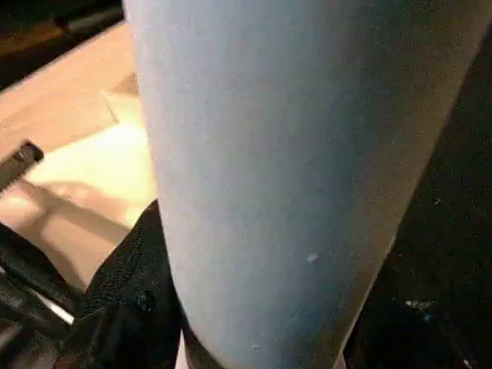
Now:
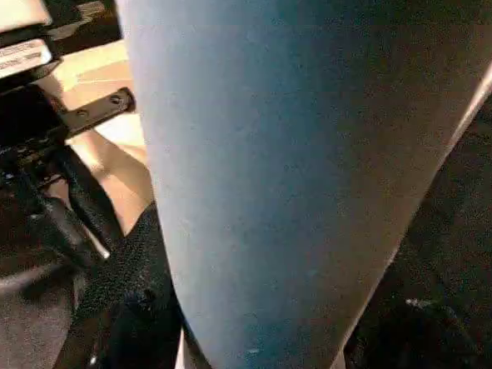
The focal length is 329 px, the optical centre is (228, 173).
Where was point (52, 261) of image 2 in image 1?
[16, 322]
